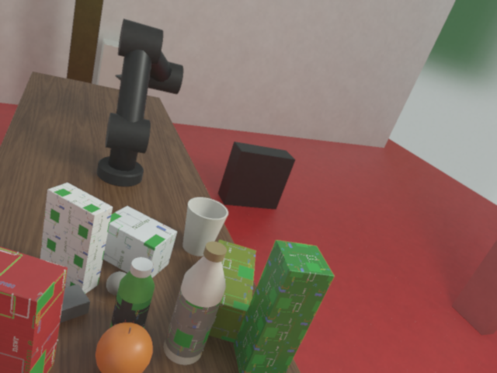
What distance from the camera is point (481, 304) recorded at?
6.888ft

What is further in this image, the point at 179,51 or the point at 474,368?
the point at 179,51

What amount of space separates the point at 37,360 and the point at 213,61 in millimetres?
3353

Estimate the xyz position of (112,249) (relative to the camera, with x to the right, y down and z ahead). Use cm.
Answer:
(-25.2, 11.7, 71.6)

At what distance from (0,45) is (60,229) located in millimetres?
2708

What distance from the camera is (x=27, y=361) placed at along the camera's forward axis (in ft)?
1.428

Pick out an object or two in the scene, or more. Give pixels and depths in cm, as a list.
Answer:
- box (75, 234): 59.9 cm

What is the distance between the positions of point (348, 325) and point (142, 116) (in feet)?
4.547

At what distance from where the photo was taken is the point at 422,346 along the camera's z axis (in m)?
1.848

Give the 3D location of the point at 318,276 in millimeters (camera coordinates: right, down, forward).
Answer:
(94, 120, 517)

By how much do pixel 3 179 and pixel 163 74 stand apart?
48.5cm

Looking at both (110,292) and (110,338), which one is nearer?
(110,338)

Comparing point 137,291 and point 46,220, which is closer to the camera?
point 137,291

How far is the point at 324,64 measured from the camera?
4.204m

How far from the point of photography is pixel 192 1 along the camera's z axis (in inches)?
124.79

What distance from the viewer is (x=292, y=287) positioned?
1.698 feet

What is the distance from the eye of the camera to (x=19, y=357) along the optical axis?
1.422 feet

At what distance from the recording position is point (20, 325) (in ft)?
1.358
